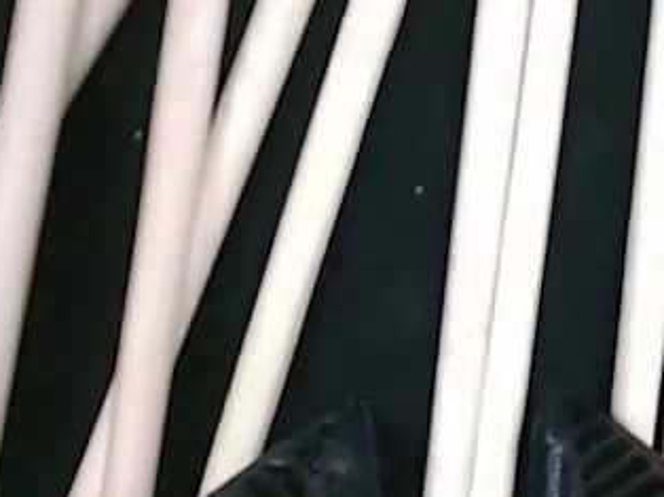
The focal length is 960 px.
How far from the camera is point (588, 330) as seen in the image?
0.120 meters

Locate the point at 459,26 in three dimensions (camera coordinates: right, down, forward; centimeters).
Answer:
(1.5, -2.6, 11.5)

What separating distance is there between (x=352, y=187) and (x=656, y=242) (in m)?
0.038

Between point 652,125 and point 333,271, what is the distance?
4.3 cm

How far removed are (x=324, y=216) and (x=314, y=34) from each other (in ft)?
0.070

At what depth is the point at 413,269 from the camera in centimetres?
12.0

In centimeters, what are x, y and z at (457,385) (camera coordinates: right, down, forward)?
(1.6, 1.7, 11.9)

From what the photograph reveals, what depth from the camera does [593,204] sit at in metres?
0.118

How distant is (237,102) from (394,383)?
40 millimetres

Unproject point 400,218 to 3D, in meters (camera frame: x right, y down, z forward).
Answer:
(0.008, -0.004, 0.119)

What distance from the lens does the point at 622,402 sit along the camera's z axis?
0.119 metres

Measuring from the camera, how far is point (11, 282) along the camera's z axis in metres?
0.116

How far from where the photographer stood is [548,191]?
11.5 centimetres

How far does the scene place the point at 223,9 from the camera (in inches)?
4.43

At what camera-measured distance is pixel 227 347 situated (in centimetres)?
12.1

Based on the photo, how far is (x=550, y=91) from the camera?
4.48 inches
